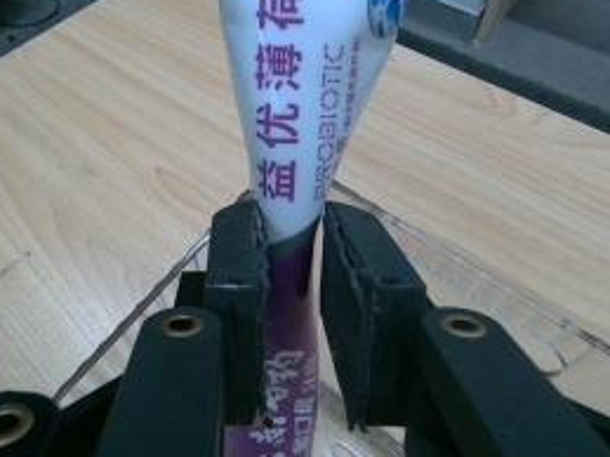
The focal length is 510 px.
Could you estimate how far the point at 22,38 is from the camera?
1316mm

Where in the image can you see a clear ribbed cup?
(502, 293)

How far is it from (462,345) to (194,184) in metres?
0.22

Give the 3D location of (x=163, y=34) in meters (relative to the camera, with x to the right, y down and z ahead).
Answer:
(-0.100, -0.138, 0.350)

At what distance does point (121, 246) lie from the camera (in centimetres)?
24.8

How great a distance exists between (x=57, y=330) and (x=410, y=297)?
0.20m

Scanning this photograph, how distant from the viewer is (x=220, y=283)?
0.246ft

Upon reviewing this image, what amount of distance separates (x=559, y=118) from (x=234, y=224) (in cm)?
28.8

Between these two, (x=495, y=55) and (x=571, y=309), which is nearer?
(x=571, y=309)

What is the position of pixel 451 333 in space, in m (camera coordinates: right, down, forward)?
(0.019, 0.014, 0.070)

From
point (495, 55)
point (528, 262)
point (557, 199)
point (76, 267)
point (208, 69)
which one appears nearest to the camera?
point (76, 267)

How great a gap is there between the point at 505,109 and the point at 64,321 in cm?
27.5

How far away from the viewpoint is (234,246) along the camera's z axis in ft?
0.28

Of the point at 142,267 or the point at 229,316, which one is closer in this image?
the point at 229,316

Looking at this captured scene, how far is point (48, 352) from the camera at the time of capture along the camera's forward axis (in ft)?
0.71

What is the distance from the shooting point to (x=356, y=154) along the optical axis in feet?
0.97

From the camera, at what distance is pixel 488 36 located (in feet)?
4.35

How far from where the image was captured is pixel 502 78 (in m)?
1.26
